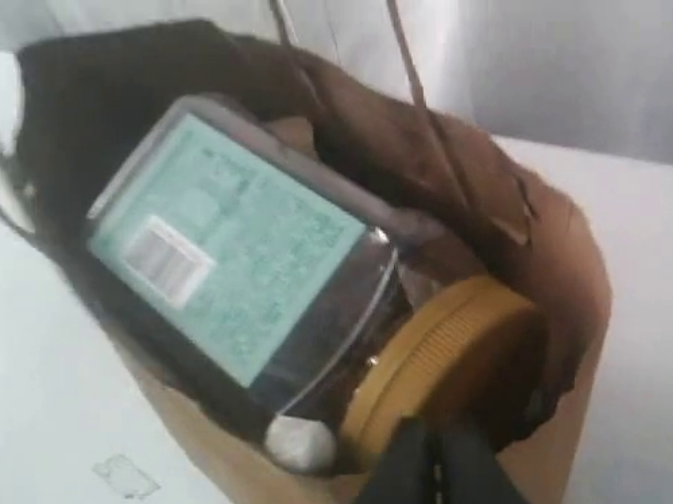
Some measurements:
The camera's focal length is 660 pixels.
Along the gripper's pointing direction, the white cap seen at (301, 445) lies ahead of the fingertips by 6.6 cm.
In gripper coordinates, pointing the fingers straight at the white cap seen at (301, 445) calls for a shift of 3.4 cm left and 3.7 cm down.
